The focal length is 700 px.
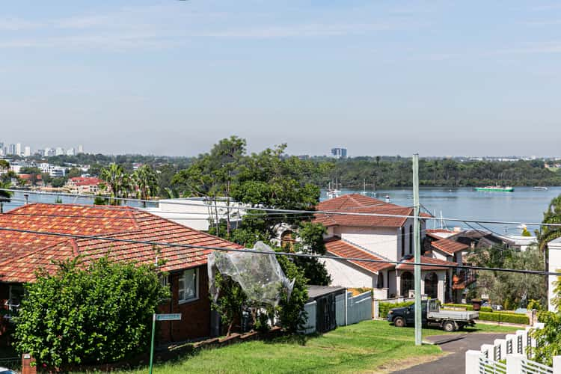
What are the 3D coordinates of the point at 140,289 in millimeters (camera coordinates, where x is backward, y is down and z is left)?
(-20500, 2986, 4102)

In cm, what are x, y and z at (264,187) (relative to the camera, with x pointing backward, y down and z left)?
(-3903, 2, 90)

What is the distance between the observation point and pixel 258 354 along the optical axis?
22875mm

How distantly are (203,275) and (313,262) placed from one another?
588 inches

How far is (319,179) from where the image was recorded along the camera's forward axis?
4606 cm

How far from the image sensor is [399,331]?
3309 cm

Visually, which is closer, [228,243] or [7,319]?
[7,319]

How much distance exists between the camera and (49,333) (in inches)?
754

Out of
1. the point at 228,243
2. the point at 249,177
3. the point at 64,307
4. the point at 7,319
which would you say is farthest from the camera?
the point at 249,177

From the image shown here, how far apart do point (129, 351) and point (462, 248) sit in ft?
134

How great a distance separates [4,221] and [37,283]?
9.12m

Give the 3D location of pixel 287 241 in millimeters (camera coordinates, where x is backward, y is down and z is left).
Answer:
(-41781, 3233, -424)

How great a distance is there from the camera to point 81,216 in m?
27.8

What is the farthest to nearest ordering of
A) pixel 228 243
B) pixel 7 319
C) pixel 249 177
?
pixel 249 177 > pixel 228 243 > pixel 7 319

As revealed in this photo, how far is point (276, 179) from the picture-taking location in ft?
133

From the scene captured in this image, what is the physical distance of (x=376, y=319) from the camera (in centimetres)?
3975

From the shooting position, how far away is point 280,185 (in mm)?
39500

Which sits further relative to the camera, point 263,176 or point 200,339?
point 263,176

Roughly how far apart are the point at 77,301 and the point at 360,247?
31.7 meters

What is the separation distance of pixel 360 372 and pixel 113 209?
1274 cm

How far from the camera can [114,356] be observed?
19.8 metres

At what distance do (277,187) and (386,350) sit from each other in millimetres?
15011

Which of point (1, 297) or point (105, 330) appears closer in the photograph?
point (105, 330)
